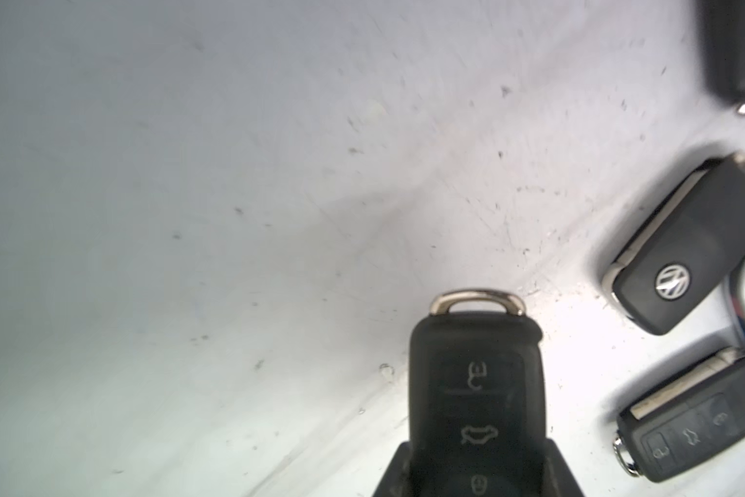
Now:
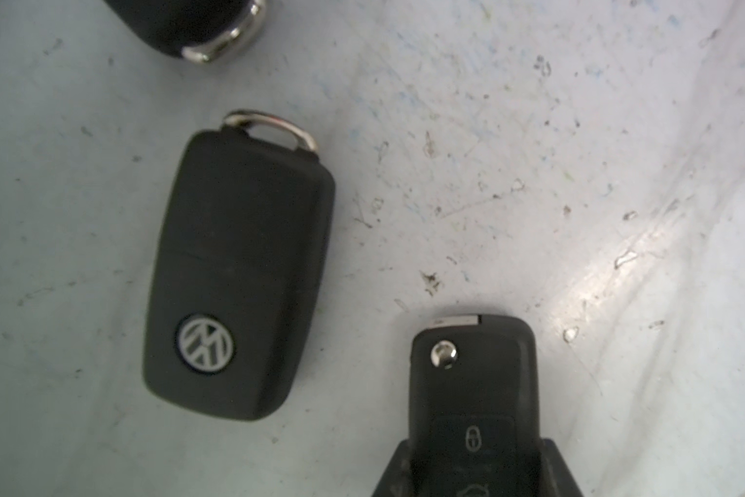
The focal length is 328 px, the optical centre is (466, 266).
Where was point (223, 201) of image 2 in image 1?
[718, 211]
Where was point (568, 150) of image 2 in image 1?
out of view
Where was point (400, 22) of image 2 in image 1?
out of view
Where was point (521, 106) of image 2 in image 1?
out of view
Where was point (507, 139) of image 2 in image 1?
out of view
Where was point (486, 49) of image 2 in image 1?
out of view
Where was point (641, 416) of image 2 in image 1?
out of view
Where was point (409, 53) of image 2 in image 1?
out of view
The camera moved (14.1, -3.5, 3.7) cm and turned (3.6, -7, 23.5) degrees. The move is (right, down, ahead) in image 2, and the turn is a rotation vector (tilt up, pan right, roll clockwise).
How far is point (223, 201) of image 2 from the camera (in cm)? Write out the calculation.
In image 1: (718, 211)
Lens distortion: small
Without the rotation = (718, 211) rotated by (-3.6, 7, -23.5) degrees = (737, 115)
Shift in x = 737 - 223 = 514 px
Pixels from centre = 737 - 466 = 271 px
Depth = (focal length * move right - pixels from centre * move ahead) / shift = (328 * 14.1 - 271 * 3.7) / 514 = (4624.8 - 1002.7) / 514 = 3622.1 / 514 = 7.0 cm
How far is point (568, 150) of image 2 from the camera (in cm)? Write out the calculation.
In image 1: out of view, so can't triangulate
Depth ≈ 8.5 cm
